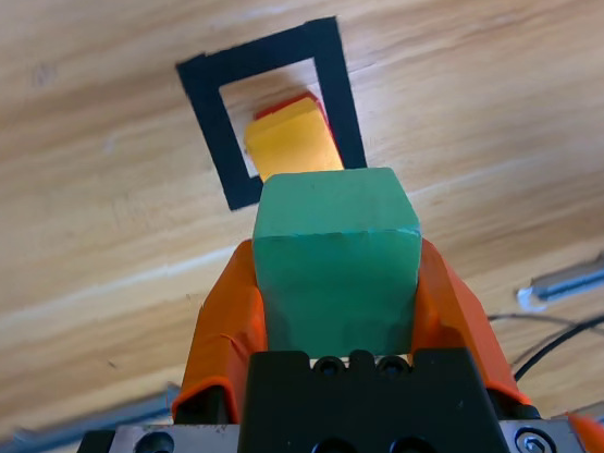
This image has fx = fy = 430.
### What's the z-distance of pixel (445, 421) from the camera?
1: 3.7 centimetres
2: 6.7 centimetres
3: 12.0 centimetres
2: 6.7 centimetres

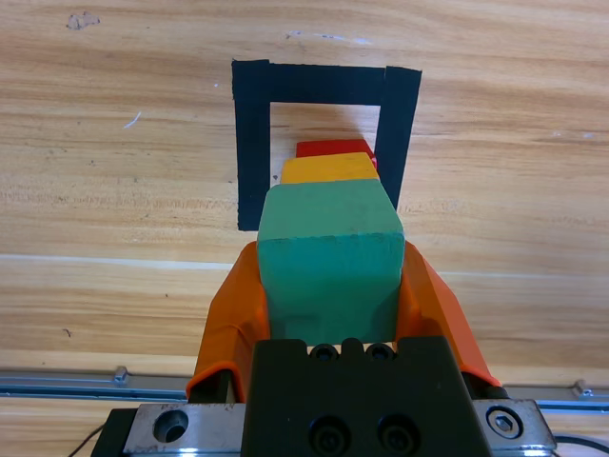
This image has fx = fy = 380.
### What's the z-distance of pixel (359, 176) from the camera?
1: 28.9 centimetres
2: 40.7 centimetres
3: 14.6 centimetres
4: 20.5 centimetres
3: 14.6 centimetres

